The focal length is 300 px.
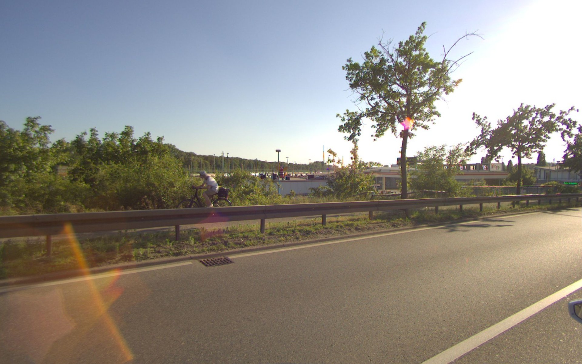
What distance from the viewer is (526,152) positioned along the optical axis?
61.2ft

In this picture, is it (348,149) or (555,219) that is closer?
(555,219)

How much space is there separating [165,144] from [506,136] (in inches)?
753

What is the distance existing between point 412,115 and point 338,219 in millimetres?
5133

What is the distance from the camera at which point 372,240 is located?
23.9ft

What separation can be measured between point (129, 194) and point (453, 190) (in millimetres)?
19720

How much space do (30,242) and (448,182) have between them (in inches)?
840

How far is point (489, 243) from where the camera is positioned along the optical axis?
7.20 meters

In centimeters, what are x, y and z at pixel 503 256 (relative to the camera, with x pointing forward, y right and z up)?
(605, 426, -141)

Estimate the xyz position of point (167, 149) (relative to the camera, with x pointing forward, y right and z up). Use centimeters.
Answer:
(1273, -536, 144)

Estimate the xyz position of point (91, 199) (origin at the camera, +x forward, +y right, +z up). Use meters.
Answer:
(9.22, -6.22, -0.45)

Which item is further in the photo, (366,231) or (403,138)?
(403,138)

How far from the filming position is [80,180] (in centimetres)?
986

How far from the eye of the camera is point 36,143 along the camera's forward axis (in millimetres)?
9439

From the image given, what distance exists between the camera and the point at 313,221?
9.07 metres

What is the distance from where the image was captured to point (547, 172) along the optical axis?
6797 centimetres

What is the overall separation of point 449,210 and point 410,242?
714cm

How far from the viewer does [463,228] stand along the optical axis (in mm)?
9306

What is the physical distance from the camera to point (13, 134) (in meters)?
8.21

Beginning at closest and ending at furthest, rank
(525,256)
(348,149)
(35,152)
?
(525,256) < (35,152) < (348,149)

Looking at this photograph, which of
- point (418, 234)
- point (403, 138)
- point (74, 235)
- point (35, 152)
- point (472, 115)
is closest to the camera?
point (74, 235)

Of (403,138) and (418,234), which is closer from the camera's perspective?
(418,234)

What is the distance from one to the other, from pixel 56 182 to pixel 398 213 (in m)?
10.9
